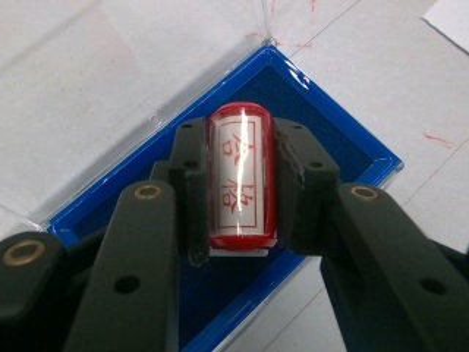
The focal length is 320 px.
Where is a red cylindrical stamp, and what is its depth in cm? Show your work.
Pixel: (239, 179)
Endpoints: (240, 101), (242, 252)
Size in pixels = sqrt((242 - 240)^2 + (252 - 101)^2) = 151 px
Real size ≈ 5.0 cm
Distance from the camera = focal length * real size / size in pixels = 320 * 5.0 / 151 = 10.6 cm
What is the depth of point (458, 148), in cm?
15.5
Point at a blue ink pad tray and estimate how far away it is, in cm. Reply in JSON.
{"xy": [352, 147], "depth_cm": 14.0}
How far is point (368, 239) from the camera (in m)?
0.06
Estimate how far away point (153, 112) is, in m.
0.16
